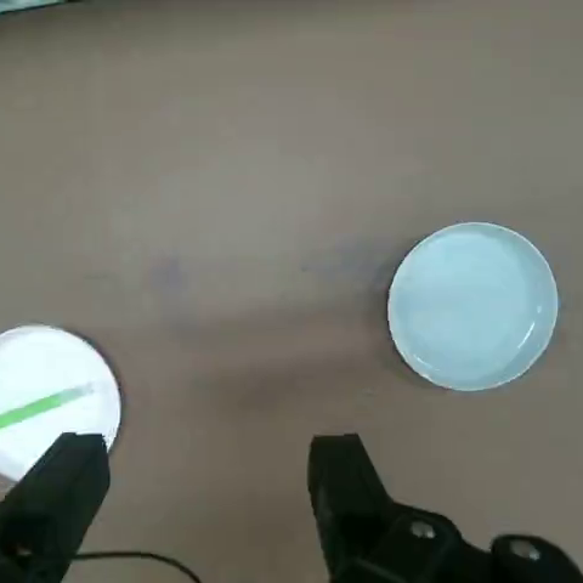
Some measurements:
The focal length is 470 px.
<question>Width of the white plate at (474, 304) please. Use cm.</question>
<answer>18.4</answer>
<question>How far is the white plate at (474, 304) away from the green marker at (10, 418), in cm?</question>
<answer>54.7</answer>
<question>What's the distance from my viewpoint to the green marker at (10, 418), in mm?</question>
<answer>544</answer>
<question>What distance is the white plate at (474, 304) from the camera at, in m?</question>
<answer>0.523</answer>
